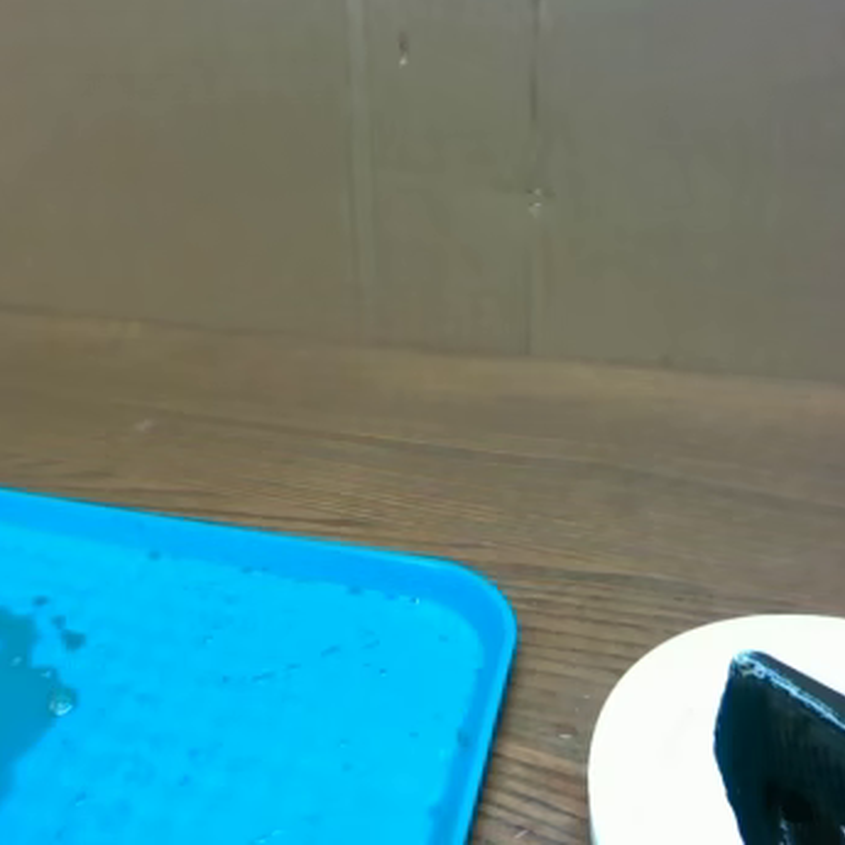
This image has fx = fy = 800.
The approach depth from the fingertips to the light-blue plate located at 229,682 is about 7.5 inches.
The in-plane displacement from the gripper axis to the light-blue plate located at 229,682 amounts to 1.8 inches to the left and 7.2 inches down.
